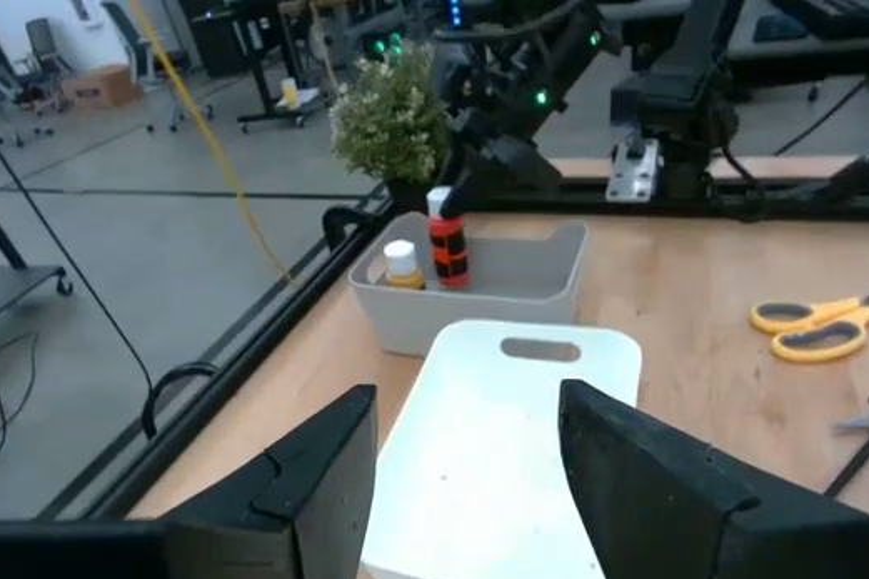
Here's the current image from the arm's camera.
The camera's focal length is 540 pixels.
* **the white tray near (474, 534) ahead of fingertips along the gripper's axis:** 17.7 cm
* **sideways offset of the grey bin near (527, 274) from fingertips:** right by 10.2 cm
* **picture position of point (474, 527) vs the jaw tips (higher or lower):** lower
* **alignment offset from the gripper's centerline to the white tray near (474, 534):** right by 2.7 cm, down by 19.9 cm
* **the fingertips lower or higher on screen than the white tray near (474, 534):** higher
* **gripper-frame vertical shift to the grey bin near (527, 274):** down by 10.0 cm
